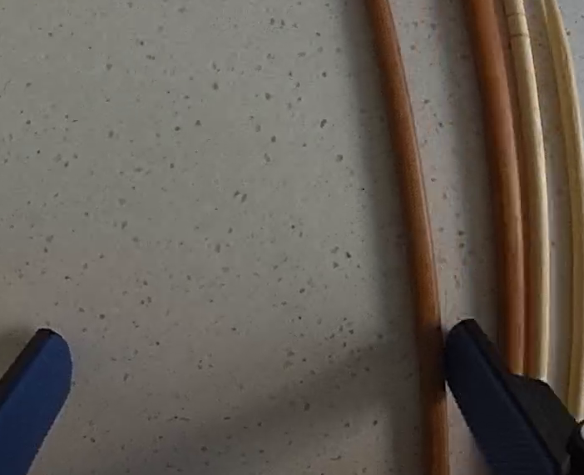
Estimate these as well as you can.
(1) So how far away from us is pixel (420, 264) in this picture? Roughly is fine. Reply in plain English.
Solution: Close to 12 cm.
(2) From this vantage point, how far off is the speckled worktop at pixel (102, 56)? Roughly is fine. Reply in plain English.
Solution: Looks like 11 cm.
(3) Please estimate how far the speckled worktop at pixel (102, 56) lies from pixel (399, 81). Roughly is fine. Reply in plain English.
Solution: That's roughly 7 cm.
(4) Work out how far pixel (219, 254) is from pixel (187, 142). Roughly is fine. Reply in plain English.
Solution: It comes to 3 cm.
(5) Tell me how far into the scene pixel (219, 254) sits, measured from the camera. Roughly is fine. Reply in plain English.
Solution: 12 cm from the camera.
